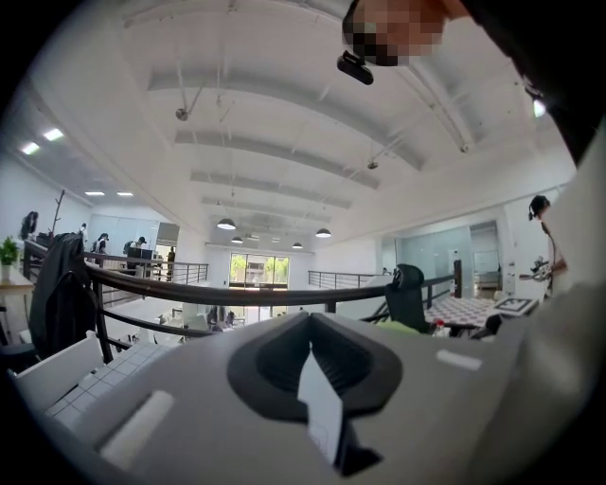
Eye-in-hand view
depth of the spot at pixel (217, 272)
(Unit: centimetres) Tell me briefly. Roughly 554 cm from the viewpoint.
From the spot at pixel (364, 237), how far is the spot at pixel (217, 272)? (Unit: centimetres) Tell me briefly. 601 cm or so.
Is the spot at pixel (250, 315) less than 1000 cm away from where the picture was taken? yes
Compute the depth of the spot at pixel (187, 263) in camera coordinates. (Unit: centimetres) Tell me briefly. About 407 cm from the camera.
